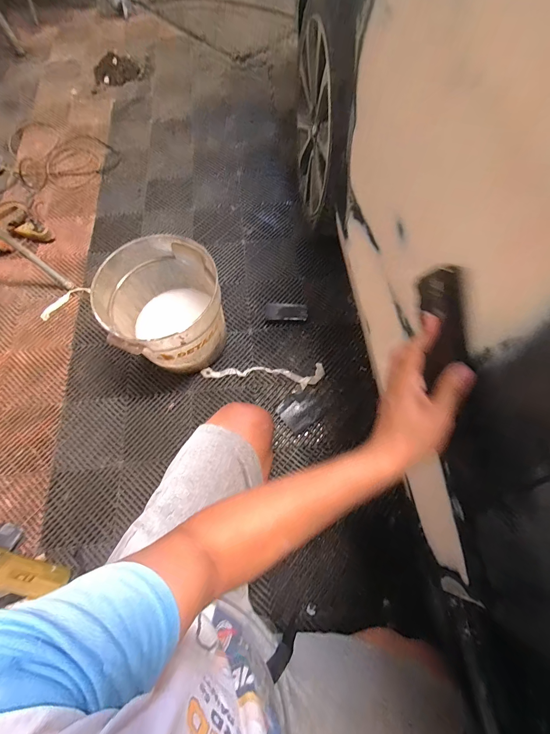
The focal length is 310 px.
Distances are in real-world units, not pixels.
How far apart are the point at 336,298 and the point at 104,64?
1740 mm

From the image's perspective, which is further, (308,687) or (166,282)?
(166,282)

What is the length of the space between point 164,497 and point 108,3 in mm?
2680

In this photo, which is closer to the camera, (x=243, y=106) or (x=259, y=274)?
(x=259, y=274)

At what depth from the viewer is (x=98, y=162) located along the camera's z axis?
1.36 metres

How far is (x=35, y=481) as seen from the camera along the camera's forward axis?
0.87 metres

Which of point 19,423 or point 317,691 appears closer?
point 317,691

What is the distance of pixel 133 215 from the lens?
4.131 ft

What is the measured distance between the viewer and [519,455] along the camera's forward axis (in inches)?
11.40

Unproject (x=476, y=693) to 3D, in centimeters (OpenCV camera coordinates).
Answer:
(32.4, 52.6, 49.8)

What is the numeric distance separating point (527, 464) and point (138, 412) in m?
0.94

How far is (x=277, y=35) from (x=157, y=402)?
2076mm

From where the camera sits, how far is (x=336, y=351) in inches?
39.89

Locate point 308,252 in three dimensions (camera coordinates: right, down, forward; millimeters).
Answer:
(132, -443, 1198)

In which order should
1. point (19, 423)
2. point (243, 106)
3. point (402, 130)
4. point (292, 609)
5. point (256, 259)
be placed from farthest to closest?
1. point (243, 106)
2. point (256, 259)
3. point (19, 423)
4. point (292, 609)
5. point (402, 130)

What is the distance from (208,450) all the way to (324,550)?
18.48 inches

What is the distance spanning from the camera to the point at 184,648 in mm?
285

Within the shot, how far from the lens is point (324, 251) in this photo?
1.19m

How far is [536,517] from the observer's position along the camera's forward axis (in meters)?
0.28

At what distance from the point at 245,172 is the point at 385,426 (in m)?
1.35

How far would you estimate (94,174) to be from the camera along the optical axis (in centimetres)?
134.2

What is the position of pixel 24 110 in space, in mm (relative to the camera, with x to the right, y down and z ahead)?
(-1191, -1220, 1470)

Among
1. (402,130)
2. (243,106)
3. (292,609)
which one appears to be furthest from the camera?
(243,106)
